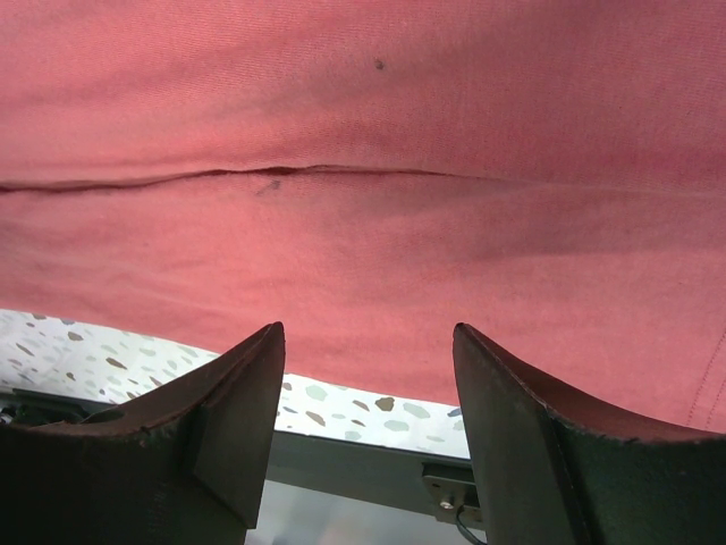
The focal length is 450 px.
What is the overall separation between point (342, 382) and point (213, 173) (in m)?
0.13

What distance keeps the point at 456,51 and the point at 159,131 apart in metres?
0.12

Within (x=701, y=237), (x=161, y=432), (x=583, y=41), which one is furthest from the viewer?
(x=701, y=237)

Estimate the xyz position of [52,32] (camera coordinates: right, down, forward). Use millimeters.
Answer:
(-113, -88, 156)

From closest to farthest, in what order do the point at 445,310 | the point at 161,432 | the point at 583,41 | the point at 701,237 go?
the point at 161,432
the point at 583,41
the point at 701,237
the point at 445,310

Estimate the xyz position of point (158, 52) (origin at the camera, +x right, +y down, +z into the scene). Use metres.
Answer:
(-0.071, -0.076, 0.147)

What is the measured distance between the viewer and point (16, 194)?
0.23m

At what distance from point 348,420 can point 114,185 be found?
0.21 m

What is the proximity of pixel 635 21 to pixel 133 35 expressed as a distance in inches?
5.87

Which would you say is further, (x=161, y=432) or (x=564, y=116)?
(x=564, y=116)

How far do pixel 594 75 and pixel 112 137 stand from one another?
0.18 metres

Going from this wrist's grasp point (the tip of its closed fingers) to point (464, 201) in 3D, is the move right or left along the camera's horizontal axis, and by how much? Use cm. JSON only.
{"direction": "right", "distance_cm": 3.3}

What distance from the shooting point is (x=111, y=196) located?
0.21 metres

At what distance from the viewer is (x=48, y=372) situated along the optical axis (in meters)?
0.47

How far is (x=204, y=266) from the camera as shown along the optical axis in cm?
22.5

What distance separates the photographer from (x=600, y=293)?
16.4cm

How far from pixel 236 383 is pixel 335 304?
0.12 metres

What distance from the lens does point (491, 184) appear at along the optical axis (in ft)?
0.47

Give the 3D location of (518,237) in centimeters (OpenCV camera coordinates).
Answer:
(5.2, -1.5, 15.7)

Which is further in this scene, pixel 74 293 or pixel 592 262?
pixel 74 293

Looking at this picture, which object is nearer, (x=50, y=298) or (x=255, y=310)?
(x=255, y=310)

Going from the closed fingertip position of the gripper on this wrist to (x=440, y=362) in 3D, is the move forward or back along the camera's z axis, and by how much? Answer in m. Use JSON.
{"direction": "forward", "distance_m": 0.070}

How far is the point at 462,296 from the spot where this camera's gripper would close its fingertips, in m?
0.05

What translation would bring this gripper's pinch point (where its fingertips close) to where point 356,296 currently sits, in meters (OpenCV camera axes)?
(-0.006, -0.010, 0.055)

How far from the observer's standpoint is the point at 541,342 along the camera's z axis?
19.2 centimetres

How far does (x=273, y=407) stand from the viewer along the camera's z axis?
13.0 centimetres

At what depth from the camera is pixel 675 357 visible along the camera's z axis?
6.92 inches
